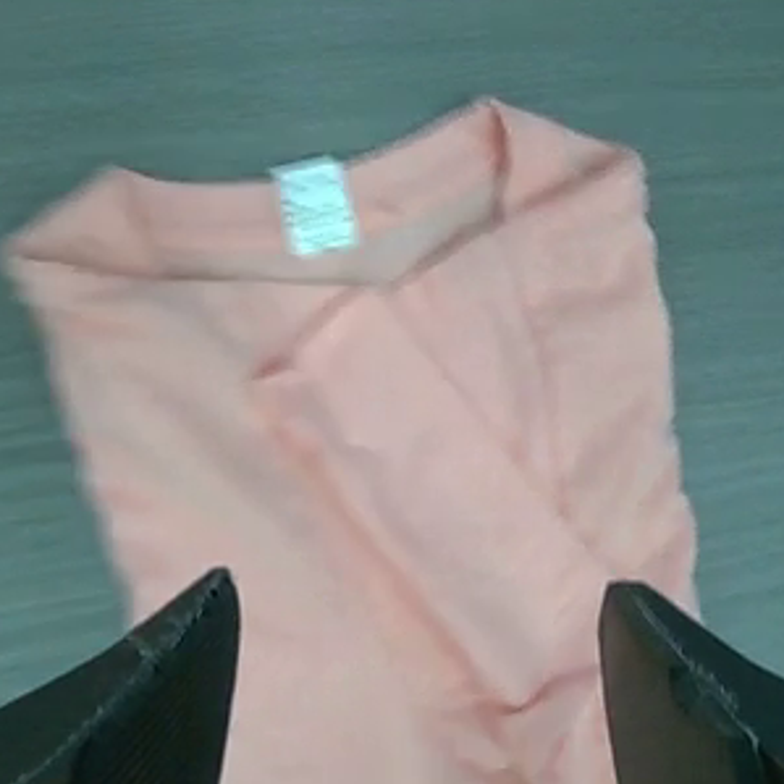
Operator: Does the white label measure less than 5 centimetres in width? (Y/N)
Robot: Y
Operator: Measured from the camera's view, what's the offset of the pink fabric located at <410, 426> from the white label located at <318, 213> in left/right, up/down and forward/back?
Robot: Right by 3.6 centimetres; down by 8.5 centimetres; forward by 0.9 centimetres
